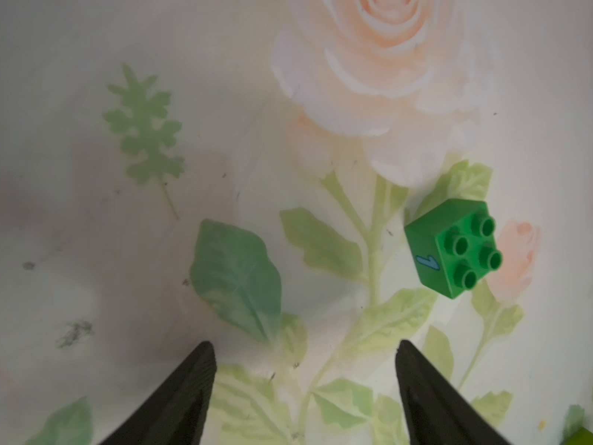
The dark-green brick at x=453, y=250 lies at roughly 102 millimeters from the camera.
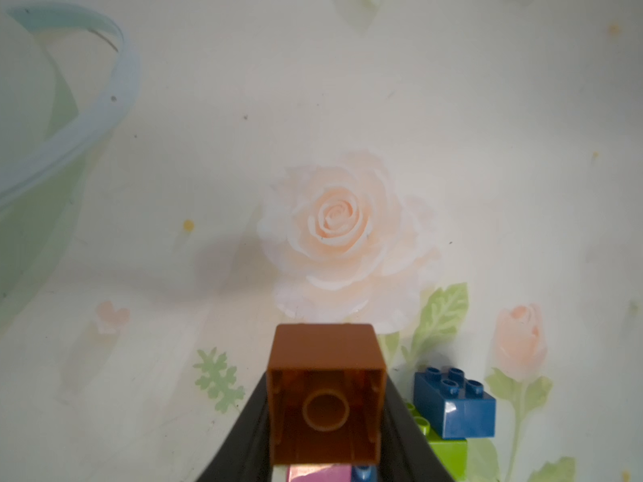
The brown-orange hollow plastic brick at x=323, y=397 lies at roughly 83 millimeters from the camera.
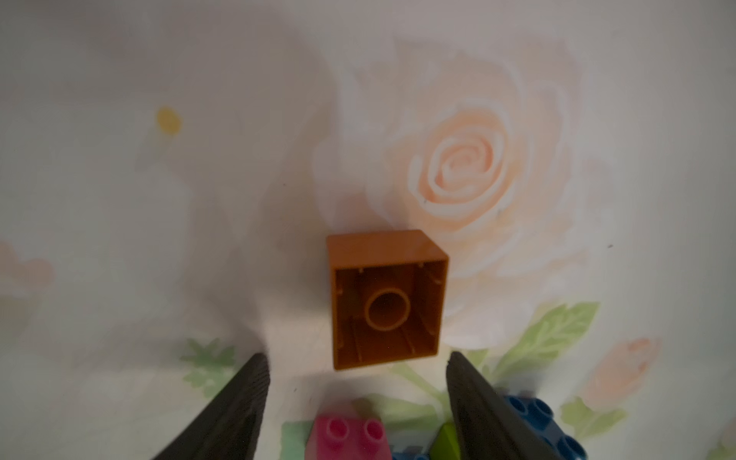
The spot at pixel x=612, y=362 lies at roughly 136 millimeters from the camera.
